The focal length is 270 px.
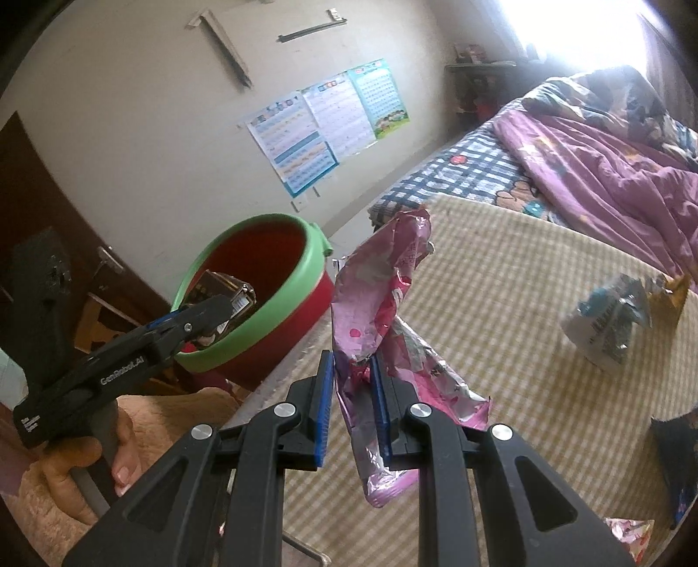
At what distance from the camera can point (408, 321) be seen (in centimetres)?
24.4

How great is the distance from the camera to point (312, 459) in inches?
2.46

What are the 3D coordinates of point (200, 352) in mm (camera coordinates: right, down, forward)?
(-147, 57, 231)

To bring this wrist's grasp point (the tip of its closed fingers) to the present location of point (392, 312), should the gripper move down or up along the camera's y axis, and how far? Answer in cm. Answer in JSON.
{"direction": "up", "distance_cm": 2.8}

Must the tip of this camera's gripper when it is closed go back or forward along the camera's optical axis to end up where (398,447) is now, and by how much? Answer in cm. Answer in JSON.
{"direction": "back", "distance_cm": 6.4}

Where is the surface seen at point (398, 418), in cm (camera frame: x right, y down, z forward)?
(1.5, 3.7, 7.4)

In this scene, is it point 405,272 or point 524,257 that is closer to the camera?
point 405,272

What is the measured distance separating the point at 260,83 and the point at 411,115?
1244 mm

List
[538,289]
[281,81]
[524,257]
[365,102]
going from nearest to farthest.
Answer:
[538,289] → [524,257] → [281,81] → [365,102]

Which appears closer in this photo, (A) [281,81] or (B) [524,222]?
(B) [524,222]

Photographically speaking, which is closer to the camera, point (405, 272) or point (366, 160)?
point (405, 272)

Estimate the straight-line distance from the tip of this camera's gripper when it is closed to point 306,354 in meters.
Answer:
0.140

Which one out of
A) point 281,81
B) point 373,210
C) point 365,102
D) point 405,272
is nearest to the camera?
point 405,272

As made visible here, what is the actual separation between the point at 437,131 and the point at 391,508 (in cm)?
259.6

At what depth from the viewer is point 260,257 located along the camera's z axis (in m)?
0.417

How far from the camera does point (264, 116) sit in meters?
1.202

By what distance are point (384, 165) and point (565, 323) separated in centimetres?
196.3

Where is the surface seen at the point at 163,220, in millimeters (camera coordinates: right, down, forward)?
(-982, -388, 1125)

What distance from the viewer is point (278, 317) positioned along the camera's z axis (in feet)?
0.779

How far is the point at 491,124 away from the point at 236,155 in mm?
1406

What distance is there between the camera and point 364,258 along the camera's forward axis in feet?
0.456

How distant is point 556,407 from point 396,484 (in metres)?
0.144

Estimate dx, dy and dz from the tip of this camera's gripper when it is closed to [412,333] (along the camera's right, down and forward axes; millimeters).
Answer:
(30, -17, -1)

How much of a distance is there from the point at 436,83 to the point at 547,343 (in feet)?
8.394

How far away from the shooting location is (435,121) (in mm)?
1943

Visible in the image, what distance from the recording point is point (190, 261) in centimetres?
132.3

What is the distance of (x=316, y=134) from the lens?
4.738 ft
